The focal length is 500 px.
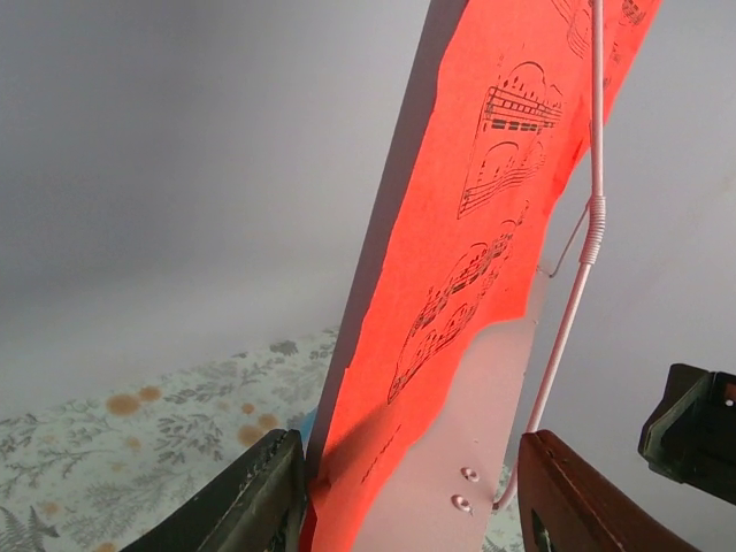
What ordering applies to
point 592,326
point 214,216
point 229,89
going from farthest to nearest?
1. point 592,326
2. point 214,216
3. point 229,89

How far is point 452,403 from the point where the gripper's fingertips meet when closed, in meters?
0.10

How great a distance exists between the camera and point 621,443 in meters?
0.82

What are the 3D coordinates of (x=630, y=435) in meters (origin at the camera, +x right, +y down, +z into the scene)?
(0.443, 0.268, 0.805)

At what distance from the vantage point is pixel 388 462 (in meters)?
0.14

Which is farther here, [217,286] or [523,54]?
[217,286]

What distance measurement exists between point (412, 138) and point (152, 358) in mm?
761

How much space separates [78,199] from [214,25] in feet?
0.75

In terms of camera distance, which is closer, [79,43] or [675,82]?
[79,43]

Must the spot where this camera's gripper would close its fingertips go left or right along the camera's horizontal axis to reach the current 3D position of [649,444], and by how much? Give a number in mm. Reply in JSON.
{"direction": "right", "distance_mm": 126}

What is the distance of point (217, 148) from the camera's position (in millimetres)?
610

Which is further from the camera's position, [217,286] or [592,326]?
[592,326]

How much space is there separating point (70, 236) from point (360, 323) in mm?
569

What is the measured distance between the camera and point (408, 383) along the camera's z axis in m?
0.13

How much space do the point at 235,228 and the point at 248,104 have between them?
0.18 meters

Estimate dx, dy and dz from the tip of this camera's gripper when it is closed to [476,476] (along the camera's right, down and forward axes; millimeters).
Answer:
(25, 27, 55)

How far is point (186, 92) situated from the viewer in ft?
1.78

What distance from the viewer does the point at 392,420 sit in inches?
4.88

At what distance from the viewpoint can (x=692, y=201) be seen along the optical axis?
0.71 metres

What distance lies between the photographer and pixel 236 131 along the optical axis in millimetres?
612

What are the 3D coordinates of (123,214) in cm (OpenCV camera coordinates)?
(-27.4, -6.9, 57.8)

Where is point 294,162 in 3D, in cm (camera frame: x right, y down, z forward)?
(-10.1, -15.9, 70.9)

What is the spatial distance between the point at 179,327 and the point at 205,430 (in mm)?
154

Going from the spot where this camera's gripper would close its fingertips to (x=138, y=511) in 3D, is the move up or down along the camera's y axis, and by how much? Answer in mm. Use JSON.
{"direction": "down", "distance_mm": 241}

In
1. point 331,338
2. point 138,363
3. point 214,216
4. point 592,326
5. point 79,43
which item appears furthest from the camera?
point 331,338

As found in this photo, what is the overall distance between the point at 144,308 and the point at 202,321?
109 mm

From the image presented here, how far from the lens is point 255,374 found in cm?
86.1
